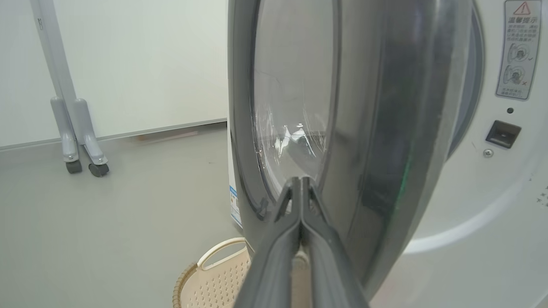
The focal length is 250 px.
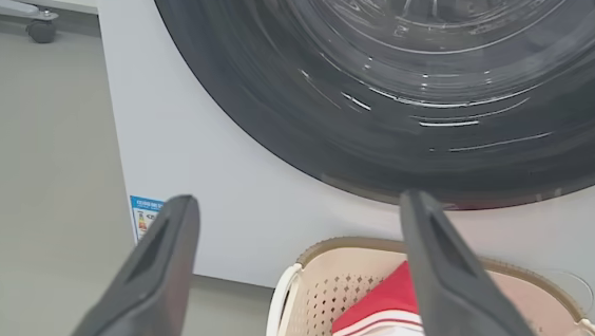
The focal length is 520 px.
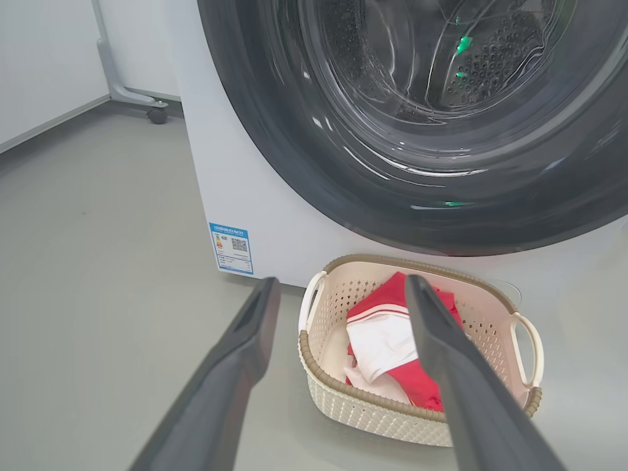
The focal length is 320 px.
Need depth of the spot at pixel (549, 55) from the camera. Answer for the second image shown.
Its depth is about 15.9 inches.
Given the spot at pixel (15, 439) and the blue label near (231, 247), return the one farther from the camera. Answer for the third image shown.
The blue label near (231, 247) is more distant.
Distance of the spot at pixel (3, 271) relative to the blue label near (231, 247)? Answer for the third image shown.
Just about 14.5 inches.
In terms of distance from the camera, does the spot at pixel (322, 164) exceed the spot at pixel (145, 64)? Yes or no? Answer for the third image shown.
no
